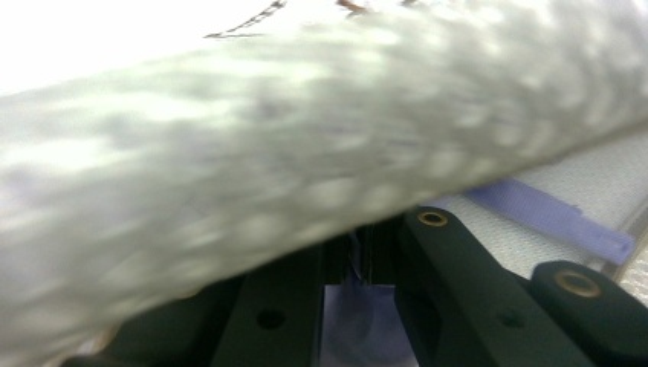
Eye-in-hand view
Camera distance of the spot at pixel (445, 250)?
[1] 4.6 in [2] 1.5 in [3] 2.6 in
[3] 2.6 in

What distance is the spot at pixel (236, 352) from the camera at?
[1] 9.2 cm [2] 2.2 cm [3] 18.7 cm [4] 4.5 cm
[4] 4.5 cm

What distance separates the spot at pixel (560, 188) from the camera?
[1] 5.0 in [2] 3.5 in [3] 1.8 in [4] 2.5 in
[1] 5.0 in

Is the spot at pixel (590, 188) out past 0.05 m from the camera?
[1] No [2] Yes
[2] Yes

